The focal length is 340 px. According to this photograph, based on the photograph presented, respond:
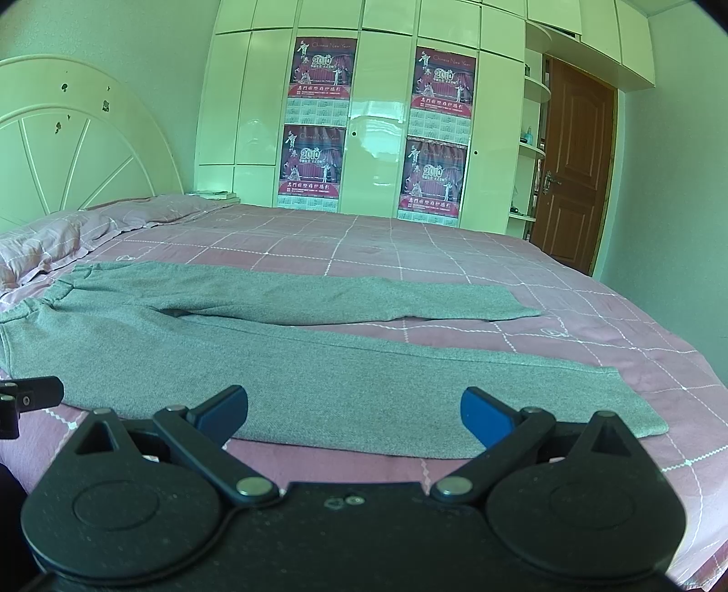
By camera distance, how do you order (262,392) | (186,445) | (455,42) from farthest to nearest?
(455,42) > (262,392) > (186,445)

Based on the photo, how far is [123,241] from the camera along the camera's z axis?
765 mm

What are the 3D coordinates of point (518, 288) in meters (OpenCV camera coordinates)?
(0.362, -0.057, 0.715)

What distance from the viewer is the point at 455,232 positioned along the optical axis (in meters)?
1.399

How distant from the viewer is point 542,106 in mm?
2059

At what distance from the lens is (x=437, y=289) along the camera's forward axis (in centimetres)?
64.9

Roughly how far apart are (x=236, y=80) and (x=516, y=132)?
5.990ft

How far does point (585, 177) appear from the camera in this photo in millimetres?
2265

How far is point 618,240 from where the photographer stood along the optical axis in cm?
233.2

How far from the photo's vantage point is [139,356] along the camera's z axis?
33.0 cm

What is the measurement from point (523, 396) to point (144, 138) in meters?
1.847

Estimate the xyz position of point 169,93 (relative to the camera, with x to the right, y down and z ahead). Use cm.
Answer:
(-105.8, -122.4, 138.0)

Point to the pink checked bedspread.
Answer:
(455, 246)

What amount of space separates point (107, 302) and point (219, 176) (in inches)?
72.40

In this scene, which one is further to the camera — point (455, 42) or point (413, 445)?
point (455, 42)

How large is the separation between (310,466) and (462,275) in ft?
2.043

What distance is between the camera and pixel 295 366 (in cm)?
35.4

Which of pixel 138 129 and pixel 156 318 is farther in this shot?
pixel 138 129
